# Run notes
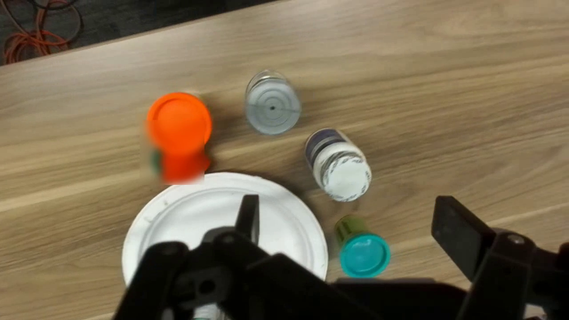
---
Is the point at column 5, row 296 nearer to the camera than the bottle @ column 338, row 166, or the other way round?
the bottle @ column 338, row 166

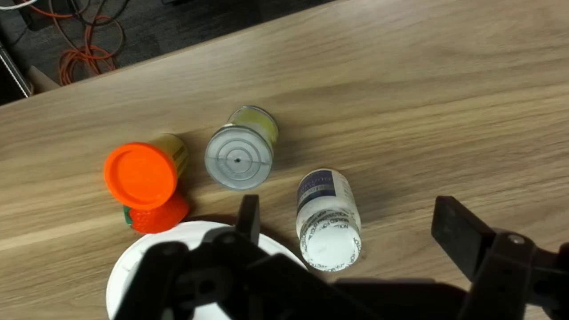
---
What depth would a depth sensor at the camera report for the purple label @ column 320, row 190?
24.0 centimetres

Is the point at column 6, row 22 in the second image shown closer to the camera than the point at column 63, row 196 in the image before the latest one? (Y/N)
N

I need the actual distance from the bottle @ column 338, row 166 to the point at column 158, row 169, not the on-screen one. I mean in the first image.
15.9 centimetres

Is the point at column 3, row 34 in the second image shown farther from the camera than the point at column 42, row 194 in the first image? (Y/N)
Y

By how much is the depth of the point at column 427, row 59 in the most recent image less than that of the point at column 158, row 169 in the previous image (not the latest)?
4.3 centimetres

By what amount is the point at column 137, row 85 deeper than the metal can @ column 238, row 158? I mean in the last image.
5.3 centimetres

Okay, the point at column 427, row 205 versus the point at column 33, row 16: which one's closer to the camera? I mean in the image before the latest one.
the point at column 427, row 205

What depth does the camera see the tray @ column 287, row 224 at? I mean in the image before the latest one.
36.0 centimetres

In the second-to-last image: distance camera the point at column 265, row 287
8.8 centimetres

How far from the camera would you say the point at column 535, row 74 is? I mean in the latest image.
24.6 centimetres

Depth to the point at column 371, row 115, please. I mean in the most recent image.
26.4 centimetres

